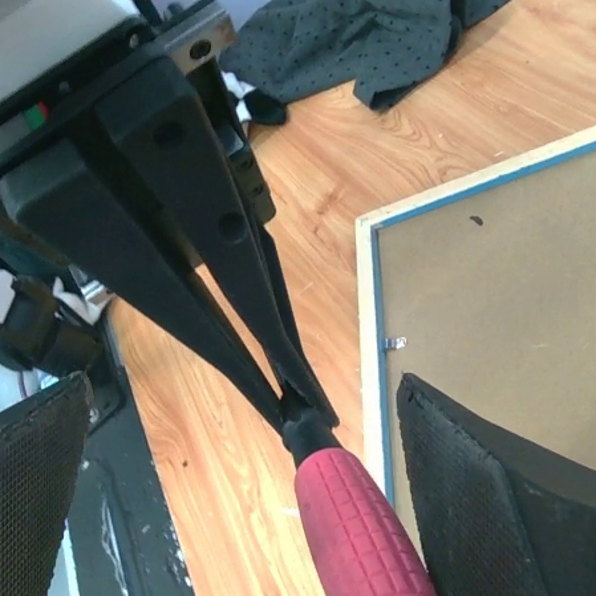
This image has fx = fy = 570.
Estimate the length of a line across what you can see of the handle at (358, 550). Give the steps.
True span: about 2.1 cm
Endpoints: (317, 569), (404, 530)
Apparent span = sqrt((404 - 317)^2 + (569 - 530)^2) = 95 px
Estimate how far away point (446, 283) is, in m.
0.429
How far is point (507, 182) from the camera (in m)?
0.436
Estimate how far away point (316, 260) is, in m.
0.534
